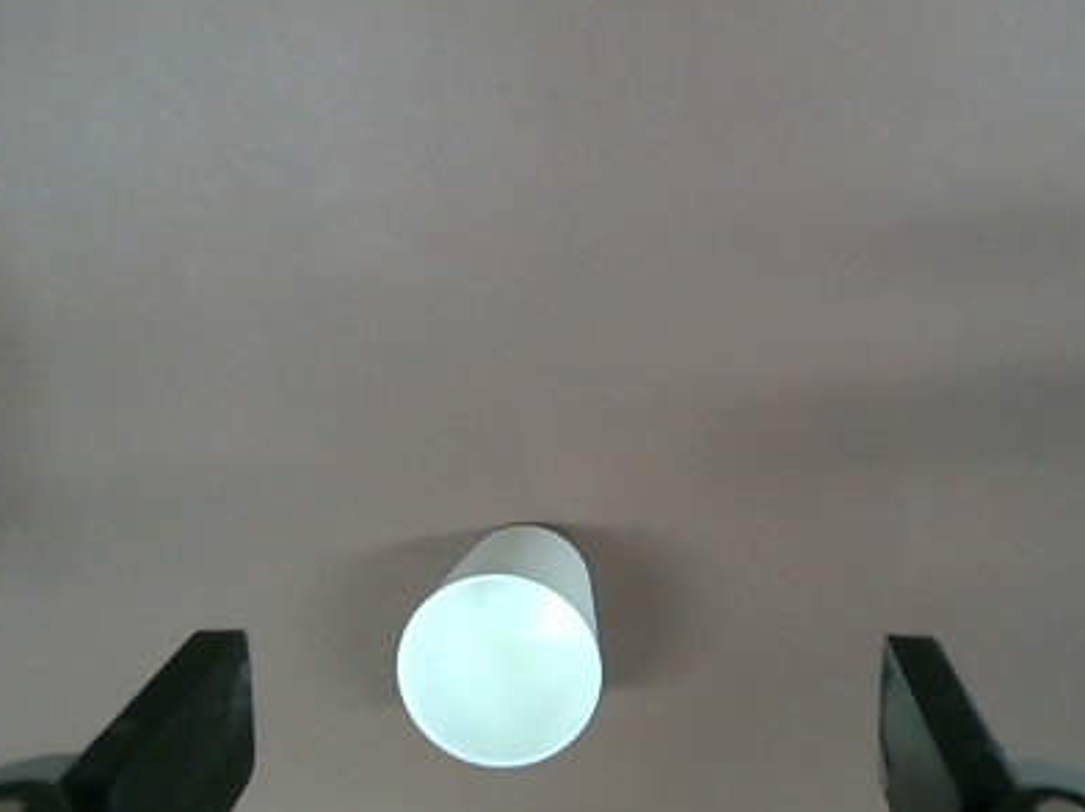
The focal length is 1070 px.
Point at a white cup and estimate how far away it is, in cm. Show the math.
Pixel: (498, 655)
Edges: (440, 588), (587, 721)
Apparent span = sqrt((587 - 440)**2 + (721 - 588)**2) = 198 px
Actual span ~ 7.5 cm
Depth = focal length * actual span / apparent span = 1070 * 7.5 / 198 = 40.5 cm
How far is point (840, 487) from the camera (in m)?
0.475
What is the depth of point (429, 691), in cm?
40.4
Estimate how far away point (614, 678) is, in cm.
48.7
